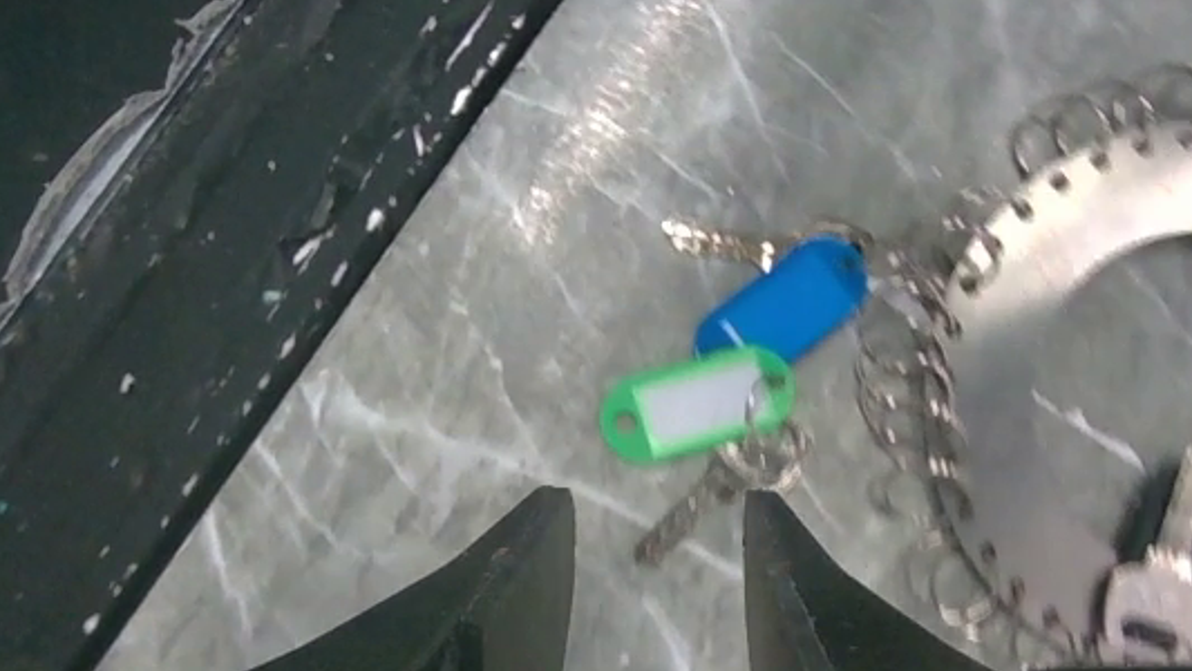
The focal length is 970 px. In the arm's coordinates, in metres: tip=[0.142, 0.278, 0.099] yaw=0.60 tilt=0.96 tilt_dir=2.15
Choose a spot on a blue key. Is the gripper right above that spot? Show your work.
Blue key: at (799, 303)
Going straight down, the gripper lands at: (658, 500)
Offset right in the picture ≈ 0.035 m
Offset up in the picture ≈ 0.049 m
Picture right, in the arm's axes = (cos(yaw), sin(yaw)) = (cos(0.60), sin(0.60)) = (0.825, 0.565)
Picture up, in the arm's axes = (-sin(yaw), cos(yaw)) = (-0.565, 0.825)
Move = offset right × picture right + offset up × picture up = 0.035 × (0.825, 0.565) + 0.049 × (-0.565, 0.825) = (0.001, 0.060) m
Target = tip + move = (0.142, 0.278) + (0.001, 0.060) = (0.143, 0.338) m
Distance to move = √(0.001² + 0.060²) = 0.060 m
Lined up (within 0.02 m)? 0.060 ≥ 0.02, so no
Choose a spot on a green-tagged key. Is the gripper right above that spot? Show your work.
Green-tagged key: at (687, 408)
Going straight down, the gripper lands at: (658, 500)
Offset right in the picture ≈ 0.007 m
Offset up in the picture ≈ 0.023 m
Picture right, in the arm's axes = (cos(yaw), sin(yaw)) = (cos(0.60), sin(0.60)) = (0.825, 0.565)
Picture up, in the arm's axes = (-sin(yaw), cos(yaw)) = (-0.565, 0.825)
Move = offset right × picture right + offset up × picture up = 0.007 × (0.825, 0.565) + 0.023 × (-0.565, 0.825) = (-0.007, 0.023) m
Target = tip + move = (0.142, 0.278) + (-0.007, 0.023) = (0.135, 0.301) m
Distance to move = √((-0.007)² + 0.023²) = 0.024 m
Lined up (within 0.02 m)? 0.024 ≥ 0.02, so no
